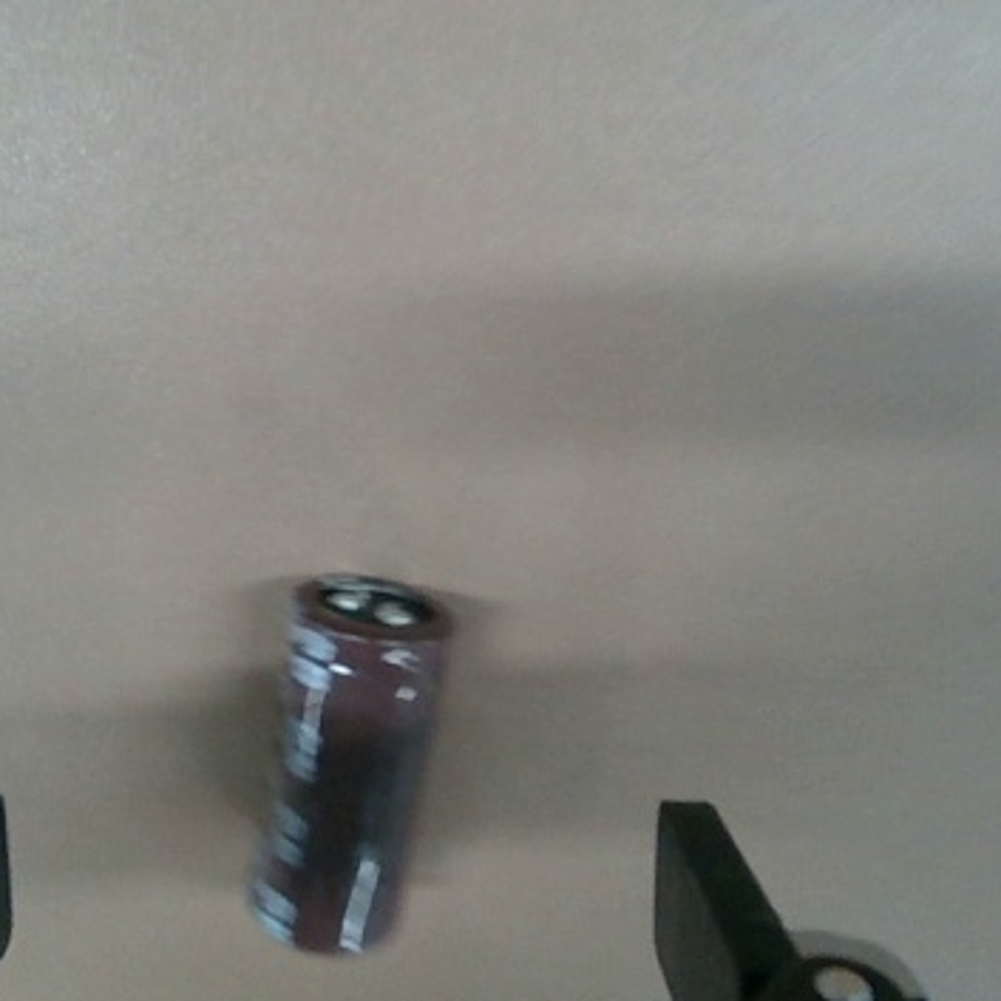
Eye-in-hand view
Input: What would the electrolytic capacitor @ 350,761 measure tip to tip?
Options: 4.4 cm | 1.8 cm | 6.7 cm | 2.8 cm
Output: 6.7 cm
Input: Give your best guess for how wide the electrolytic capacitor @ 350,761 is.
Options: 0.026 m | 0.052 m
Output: 0.026 m
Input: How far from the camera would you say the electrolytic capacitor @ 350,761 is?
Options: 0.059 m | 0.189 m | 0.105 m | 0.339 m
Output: 0.189 m
